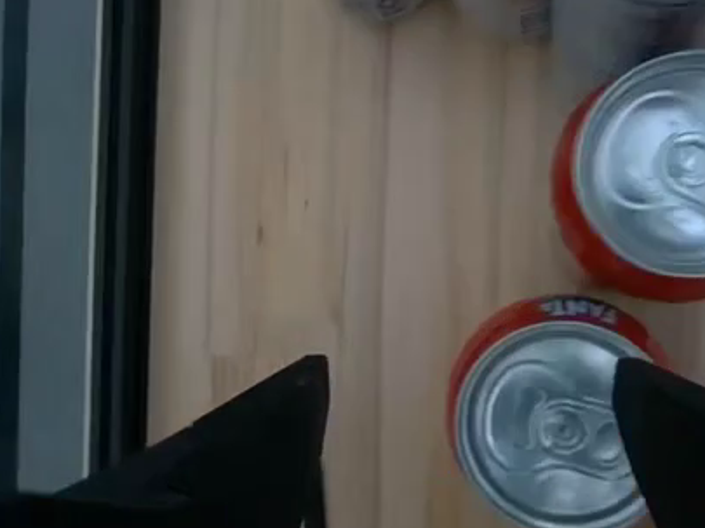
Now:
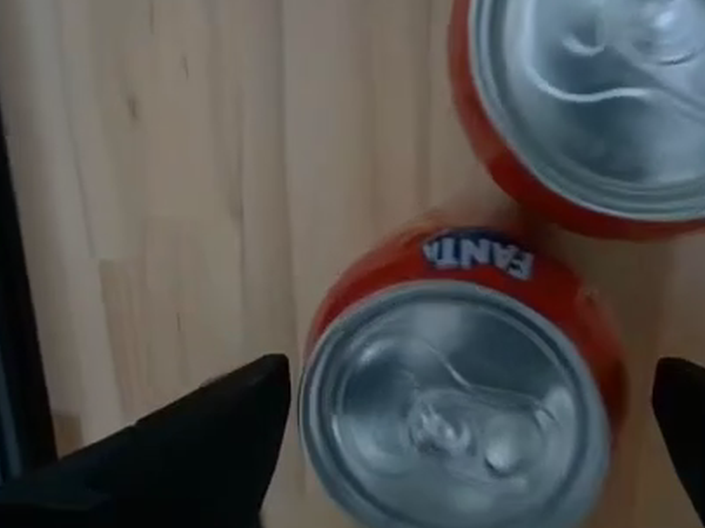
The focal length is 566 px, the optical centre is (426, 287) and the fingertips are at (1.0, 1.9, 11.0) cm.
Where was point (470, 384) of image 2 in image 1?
[578, 391]
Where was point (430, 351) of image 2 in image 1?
[551, 372]
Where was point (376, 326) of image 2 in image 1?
[513, 357]
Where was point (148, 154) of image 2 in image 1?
[269, 270]
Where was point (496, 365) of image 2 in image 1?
[596, 377]
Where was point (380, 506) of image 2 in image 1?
[508, 498]
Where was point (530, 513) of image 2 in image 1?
[624, 501]
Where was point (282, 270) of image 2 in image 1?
[373, 367]
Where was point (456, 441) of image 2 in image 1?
[572, 438]
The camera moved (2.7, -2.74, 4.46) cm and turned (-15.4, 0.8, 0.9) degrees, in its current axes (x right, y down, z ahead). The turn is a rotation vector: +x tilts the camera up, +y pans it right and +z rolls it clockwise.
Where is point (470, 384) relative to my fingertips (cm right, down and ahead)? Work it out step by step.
Same point in image 1: (578, 391)
Lens distortion: small
Corrected for the turn = (578, 391) rotated by (15.4, -0.8, -0.9) degrees = (568, 235)
Shift in y = 235 - 384 = -149 px
Pixels from centre = 235 - 287 = -52 px
Depth = (focal length * move down - pixels from centre * move ahead) / shift = (566 * (-2.74) - (-52) * 4.46) / (-149) = (-1550.84 - (-231.92)) / (-149) = -1318.92 / (-149) = 8.9 cm
Right of the camera = (x - centre x) * depth / focal length = (470 - 426) * 8.9 / 566 = 0.7 cm
Down from the camera = (y - centre y) * depth / focal length = (384 - 287) * 8.9 / 566 = 1.5 cm
From the fingertips = (right, down, depth) - fingertips = (0.7, 1.5, 8.9) - (1.0, 1.9, 11.0) = (-0.3, -0.4, -2.1) cm
If I closed now, would that point be between the fingertips? maybe
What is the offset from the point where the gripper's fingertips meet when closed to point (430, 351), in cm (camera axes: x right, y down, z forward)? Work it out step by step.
Same point in image 1: (551, 372)
Lens distortion: small
Corrected for the turn = (551, 372) rotated by (15.4, -0.8, -0.9) degrees = (542, 217)
Shift in y = 217 - 351 = -134 px
Pixels from centre = 217 - 287 = -70 px
Depth = (focal length * move down - pixels from centre * move ahead) / shift = (566 * (-2.74) - (-70) * 4.46) / (-134) = (-1550.84 - (-312.2)) / (-134) = -1238.64 / (-134) = 9.2 cm
Right of the camera = (x - centre x) * depth / focal length = (430 - 426) * 9.2 / 566 = 0.1 cm
Down from the camera = (y - centre y) * depth / focal length = (351 - 287) * 9.2 / 566 = 1.0 cm
From the fingertips = (right, down, depth) - fingertips = (0.1, 1.0, 9.2) - (1.0, 1.9, 11.0) = (-0.9, -0.9, -1.8) cm
If I closed now, would that point be between the fingertips? maybe
